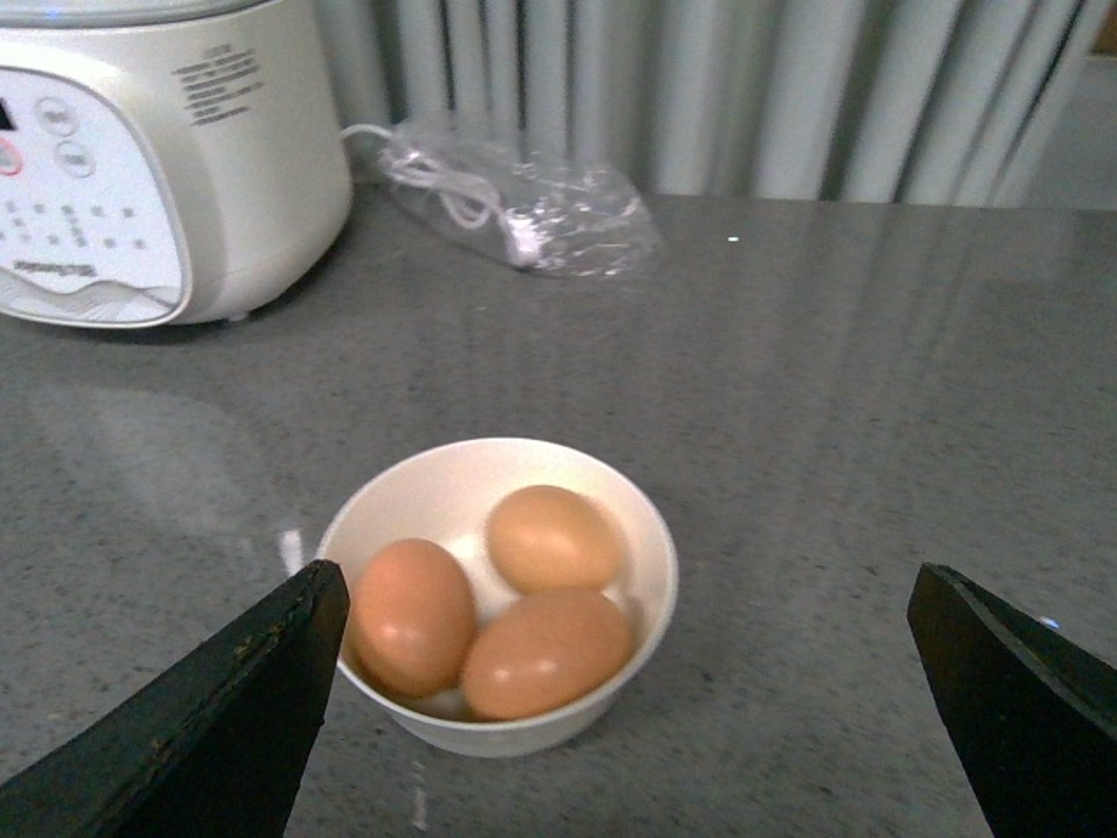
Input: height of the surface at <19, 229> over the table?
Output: Measured up from the table, the surface at <19, 229> is at 7.7 cm.
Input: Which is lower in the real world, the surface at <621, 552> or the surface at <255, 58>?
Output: Of the surface at <621, 552> and the surface at <255, 58>, the surface at <621, 552> is lower.
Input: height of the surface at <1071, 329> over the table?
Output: The surface at <1071, 329> is 0.0 cm above the table.
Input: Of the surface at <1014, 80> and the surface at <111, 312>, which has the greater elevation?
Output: Of the surface at <1014, 80> and the surface at <111, 312>, the surface at <1014, 80> is higher.
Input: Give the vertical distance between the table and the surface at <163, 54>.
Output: Measured up from the table, the surface at <163, 54> is at 15.4 cm.
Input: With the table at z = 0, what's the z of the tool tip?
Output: The tool tip's height over the table is 14.6 cm.
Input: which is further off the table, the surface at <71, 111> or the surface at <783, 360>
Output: The one that's higher is the surface at <71, 111>.
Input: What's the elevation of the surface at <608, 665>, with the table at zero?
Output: Measured up from the table, the surface at <608, 665> is at 3.7 cm.
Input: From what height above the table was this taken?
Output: The camera is 22.8 cm above the table.
